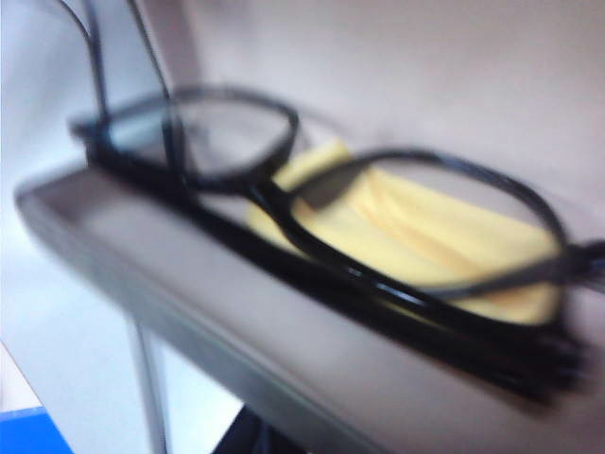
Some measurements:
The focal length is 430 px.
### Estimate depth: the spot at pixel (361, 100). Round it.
6 inches

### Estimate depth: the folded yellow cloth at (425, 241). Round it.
4 inches

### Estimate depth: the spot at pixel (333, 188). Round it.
5 inches

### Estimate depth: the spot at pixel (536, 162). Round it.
5 inches

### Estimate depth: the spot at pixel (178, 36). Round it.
7 inches

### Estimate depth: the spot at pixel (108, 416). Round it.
7 inches

